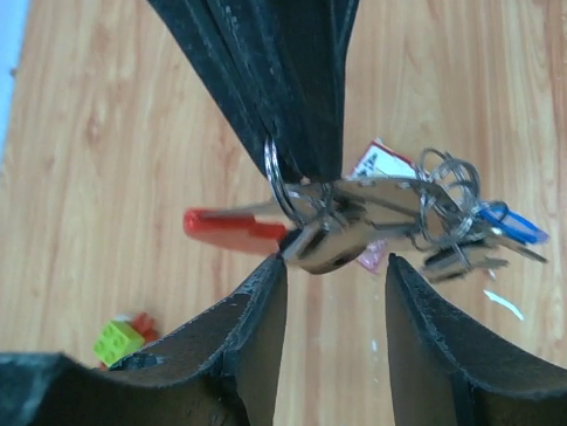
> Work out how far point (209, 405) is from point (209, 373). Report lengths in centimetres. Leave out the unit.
0.7
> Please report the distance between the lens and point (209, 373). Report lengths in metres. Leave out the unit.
0.071
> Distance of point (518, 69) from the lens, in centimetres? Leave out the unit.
38.8
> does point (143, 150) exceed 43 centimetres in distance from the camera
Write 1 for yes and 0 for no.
1
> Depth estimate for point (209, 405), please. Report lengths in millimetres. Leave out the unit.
64
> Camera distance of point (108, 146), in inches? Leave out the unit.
23.1
